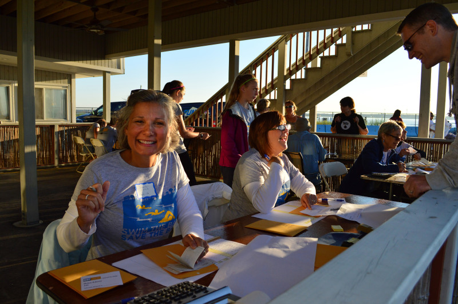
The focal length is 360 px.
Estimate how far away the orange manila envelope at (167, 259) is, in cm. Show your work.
Edge pixels: (141, 250), (217, 269)
Actual size ≈ 30.5 cm
Apparent size = √((217 - 141)² + (269 - 250)²) = 78 px
Distance = focal length · actual size / apparent size = 360 · 30.5 / 78 = 140.8 cm
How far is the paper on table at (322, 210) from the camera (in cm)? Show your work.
Edge pixels: (300, 211), (337, 211)
Actual size ≈ 22.8 cm
Apparent size = 337 - 300 = 37 px
Distance = focal length · actual size / apparent size = 360 · 22.8 / 37 = 221.8 cm
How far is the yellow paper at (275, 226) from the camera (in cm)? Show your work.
Edge pixels: (249, 224), (301, 232)
Actual size ≈ 27.0 cm
Apparent size = √((301 - 249)² + (232 - 224)²) = 53 px
Distance = focal length · actual size / apparent size = 360 · 27.0 / 53 = 183.4 cm
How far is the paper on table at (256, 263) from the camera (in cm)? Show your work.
Edge pixels: (220, 267), (313, 272)
Actual size ≈ 31.2 cm
Apparent size = √((313 - 220)² + (272 - 267)²) = 93 px
Distance = focal length · actual size / apparent size = 360 · 31.2 / 93 = 120.8 cm
